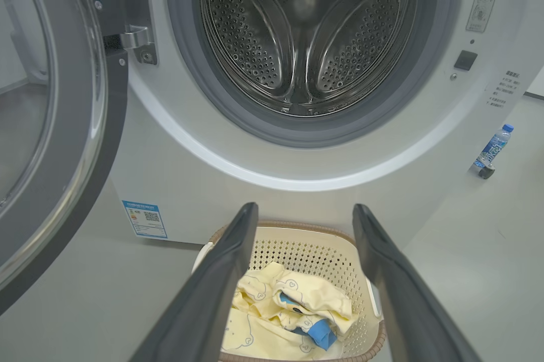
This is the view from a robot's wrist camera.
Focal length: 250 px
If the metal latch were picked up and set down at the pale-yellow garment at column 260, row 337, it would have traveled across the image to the right.
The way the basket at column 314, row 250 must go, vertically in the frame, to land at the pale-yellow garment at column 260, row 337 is down.
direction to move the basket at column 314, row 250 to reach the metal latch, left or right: left
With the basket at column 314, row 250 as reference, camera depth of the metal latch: closer.
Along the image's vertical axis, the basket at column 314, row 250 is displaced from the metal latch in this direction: down.
